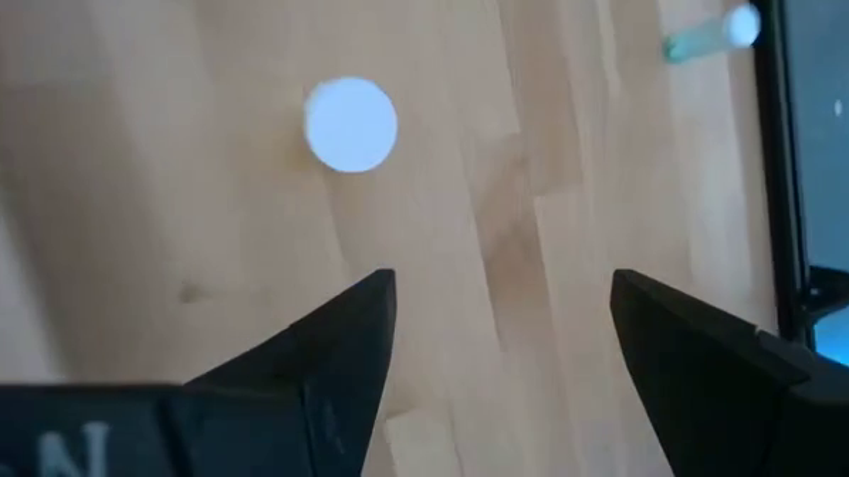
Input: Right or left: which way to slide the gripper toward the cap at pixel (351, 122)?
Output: left
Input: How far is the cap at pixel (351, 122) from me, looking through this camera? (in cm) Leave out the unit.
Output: 21.5
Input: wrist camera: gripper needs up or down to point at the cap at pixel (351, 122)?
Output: up
